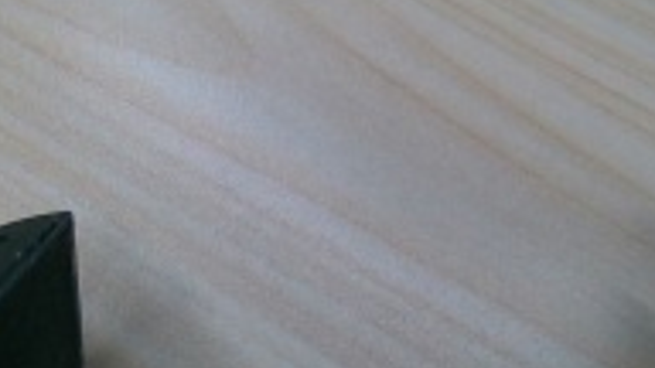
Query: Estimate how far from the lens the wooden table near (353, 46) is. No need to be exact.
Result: 13 centimetres
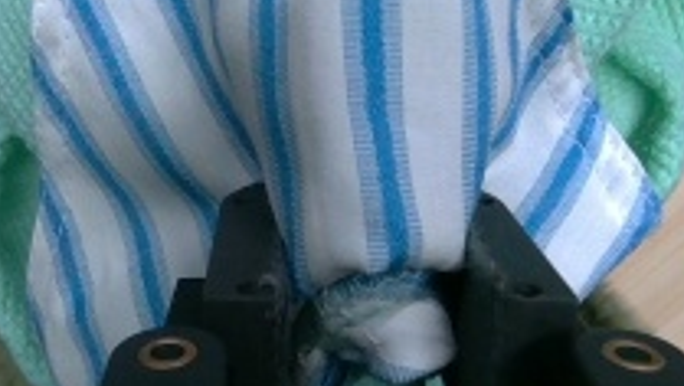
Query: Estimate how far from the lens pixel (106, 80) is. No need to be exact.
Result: 10 centimetres
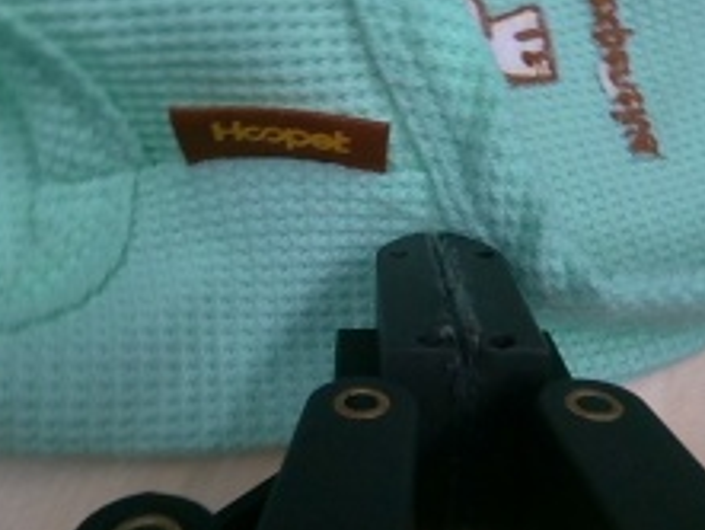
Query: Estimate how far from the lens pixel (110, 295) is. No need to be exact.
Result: 9 centimetres
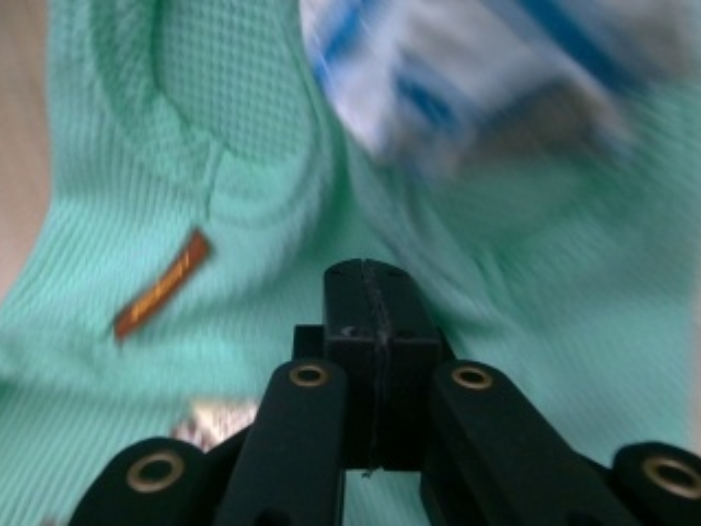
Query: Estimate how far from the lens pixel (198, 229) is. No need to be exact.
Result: 13 centimetres
